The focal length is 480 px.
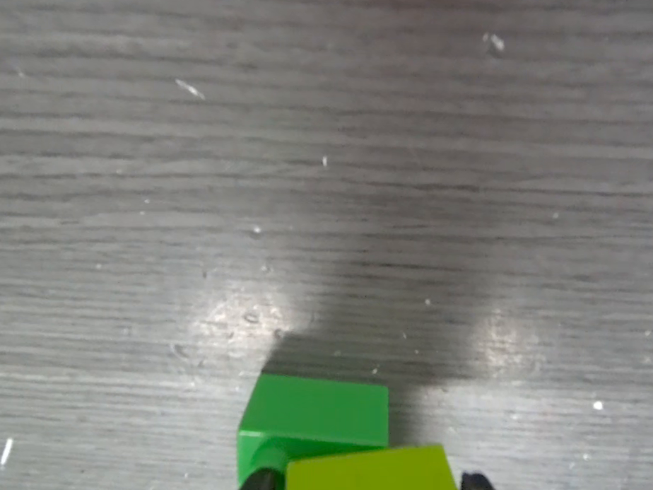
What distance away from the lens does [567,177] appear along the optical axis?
94 millimetres

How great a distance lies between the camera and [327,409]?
0.107m

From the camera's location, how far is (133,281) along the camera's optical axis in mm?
116

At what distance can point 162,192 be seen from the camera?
0.353 feet

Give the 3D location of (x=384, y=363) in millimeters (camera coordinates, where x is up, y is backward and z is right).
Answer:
(-26, -114, 14)

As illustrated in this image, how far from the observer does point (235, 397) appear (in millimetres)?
123

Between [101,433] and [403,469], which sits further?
[101,433]

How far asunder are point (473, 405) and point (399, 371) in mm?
20

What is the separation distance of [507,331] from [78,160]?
101 millimetres

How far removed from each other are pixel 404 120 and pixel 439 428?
7.1 cm

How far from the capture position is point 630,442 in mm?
112

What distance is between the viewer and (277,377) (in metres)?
0.116

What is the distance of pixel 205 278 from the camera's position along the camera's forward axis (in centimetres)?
11.3

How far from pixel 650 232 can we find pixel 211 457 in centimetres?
11.8

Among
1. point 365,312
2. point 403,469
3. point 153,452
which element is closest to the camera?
point 403,469

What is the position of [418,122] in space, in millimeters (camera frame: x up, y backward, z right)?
(23, -95, 19)

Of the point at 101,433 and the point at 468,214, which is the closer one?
the point at 468,214
